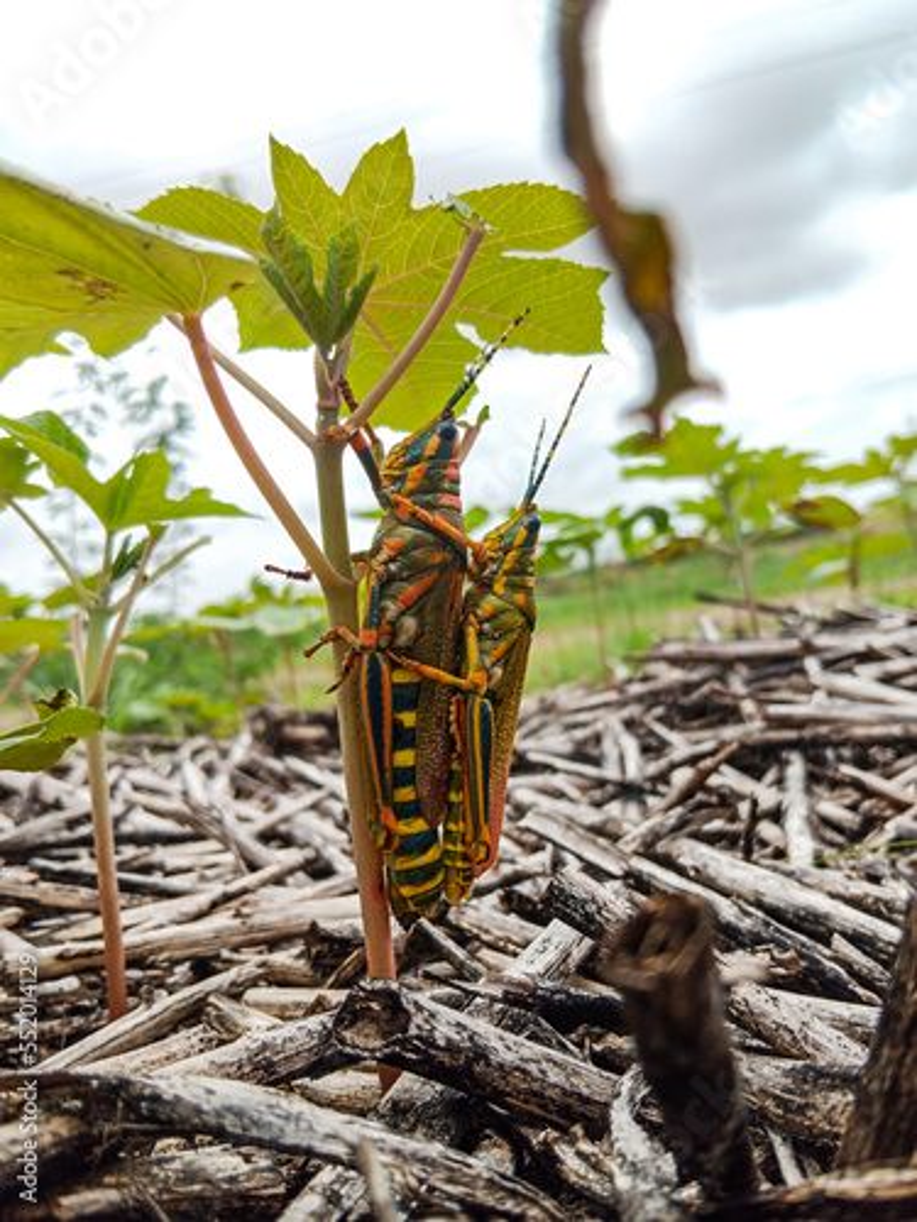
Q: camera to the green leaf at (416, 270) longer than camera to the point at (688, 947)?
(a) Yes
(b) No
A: a
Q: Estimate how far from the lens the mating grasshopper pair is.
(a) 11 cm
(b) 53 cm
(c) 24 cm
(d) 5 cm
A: a
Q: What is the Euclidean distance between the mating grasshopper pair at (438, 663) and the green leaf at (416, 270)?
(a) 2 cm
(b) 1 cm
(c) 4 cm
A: c
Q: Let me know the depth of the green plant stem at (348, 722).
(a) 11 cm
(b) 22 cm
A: a
